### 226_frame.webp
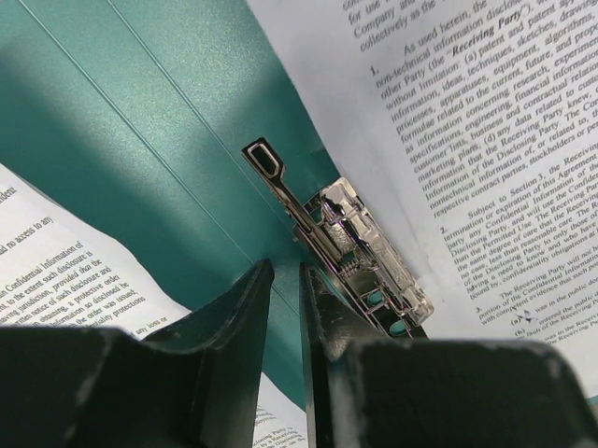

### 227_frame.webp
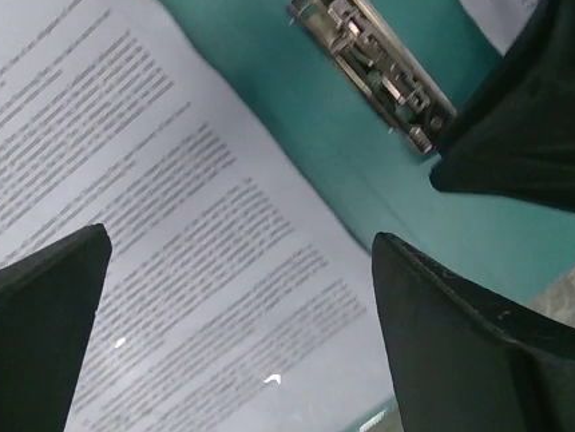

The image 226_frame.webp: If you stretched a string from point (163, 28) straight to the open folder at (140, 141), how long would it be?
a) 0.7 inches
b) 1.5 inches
b)
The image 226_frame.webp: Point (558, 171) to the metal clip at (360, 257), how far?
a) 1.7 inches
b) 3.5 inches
b)
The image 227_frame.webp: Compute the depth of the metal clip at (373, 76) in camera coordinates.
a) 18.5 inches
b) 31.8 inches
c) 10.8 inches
c)
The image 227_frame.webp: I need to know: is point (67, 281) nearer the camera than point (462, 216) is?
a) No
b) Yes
b)
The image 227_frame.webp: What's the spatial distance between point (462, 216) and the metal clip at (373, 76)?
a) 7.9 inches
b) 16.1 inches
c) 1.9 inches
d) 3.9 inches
d)
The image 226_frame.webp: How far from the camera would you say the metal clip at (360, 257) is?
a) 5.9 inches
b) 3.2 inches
a)
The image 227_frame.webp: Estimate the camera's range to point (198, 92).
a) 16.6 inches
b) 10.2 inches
b)
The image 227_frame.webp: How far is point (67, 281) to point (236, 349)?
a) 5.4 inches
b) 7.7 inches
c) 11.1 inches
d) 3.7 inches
b)
